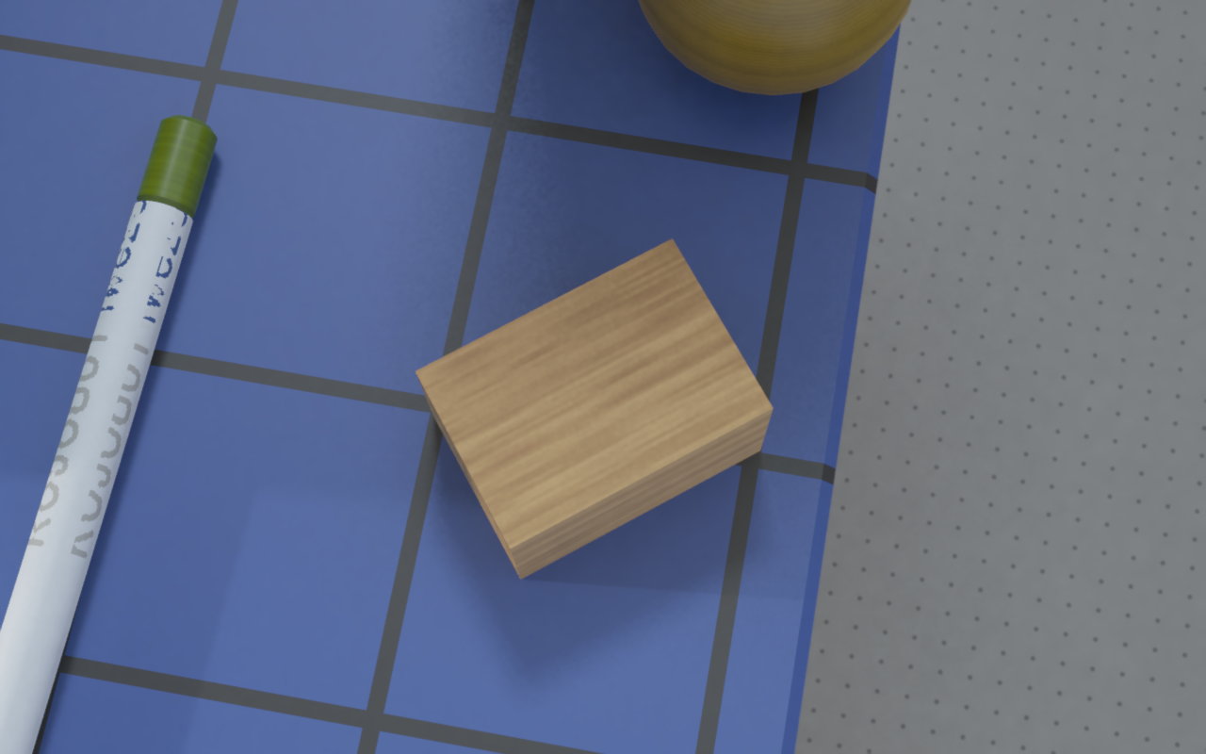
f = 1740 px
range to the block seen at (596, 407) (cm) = 23.2
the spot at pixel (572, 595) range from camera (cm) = 24.8
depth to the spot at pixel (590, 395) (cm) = 23.2
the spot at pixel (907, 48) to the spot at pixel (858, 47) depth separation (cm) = 102.5
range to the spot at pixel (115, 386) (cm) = 24.9
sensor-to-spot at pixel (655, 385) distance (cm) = 23.2
